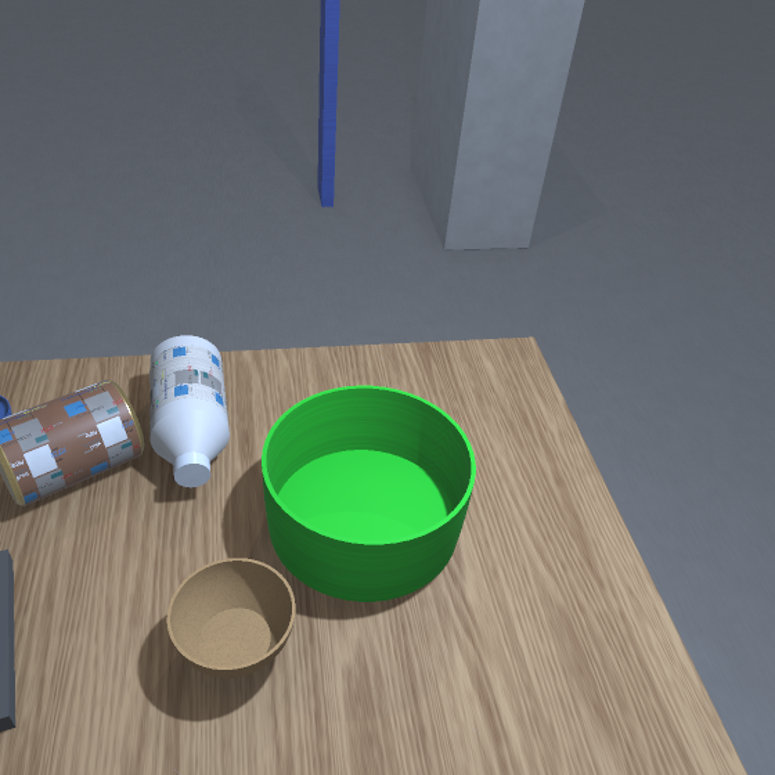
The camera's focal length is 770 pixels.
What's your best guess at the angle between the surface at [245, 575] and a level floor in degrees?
73

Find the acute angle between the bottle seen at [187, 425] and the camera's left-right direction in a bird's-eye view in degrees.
77

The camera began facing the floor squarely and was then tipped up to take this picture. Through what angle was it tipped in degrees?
48

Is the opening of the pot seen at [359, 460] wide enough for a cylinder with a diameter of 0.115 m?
Yes.

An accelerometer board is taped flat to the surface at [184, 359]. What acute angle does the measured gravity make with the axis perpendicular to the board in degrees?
1

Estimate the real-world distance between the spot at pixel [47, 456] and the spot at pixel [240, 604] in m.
0.198

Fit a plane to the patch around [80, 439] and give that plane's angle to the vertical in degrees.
39

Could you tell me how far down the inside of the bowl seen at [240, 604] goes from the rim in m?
0.038

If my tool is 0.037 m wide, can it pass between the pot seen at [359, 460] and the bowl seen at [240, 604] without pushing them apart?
No.

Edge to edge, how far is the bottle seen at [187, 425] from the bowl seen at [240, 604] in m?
0.098

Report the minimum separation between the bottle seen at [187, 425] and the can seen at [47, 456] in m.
0.005

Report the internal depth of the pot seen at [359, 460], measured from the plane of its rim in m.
0.076

